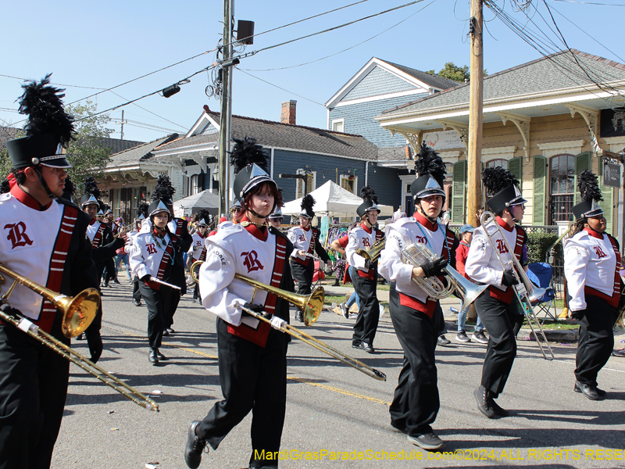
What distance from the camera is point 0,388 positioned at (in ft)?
9.76

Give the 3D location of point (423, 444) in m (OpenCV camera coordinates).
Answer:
(0.86, 1.62, 4.34)

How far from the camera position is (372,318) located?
813 cm

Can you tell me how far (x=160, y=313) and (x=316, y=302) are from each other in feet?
14.3

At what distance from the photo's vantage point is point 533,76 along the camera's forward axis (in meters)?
17.7

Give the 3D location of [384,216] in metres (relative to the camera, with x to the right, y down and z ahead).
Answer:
(3.26, -0.83, 25.33)

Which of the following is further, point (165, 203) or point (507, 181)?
point (165, 203)

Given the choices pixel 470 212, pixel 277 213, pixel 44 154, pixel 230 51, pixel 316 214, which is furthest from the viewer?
pixel 316 214

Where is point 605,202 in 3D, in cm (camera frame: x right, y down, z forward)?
(820, -89, 1567)

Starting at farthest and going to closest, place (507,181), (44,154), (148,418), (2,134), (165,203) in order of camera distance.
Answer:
(2,134)
(165,203)
(507,181)
(148,418)
(44,154)

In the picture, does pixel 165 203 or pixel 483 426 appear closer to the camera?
pixel 483 426

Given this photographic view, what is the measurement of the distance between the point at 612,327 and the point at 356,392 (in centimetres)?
277

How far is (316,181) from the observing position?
86.2ft

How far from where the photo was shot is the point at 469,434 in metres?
4.73

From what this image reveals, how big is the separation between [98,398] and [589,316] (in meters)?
5.15

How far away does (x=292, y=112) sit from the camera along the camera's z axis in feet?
105

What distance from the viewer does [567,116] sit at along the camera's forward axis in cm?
1641

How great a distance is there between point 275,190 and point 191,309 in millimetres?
9348

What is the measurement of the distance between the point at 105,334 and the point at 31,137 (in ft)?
21.3

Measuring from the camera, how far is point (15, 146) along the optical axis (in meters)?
3.29

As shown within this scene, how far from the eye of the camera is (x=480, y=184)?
34.4 feet

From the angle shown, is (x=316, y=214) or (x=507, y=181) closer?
(x=507, y=181)

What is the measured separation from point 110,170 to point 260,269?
3042cm
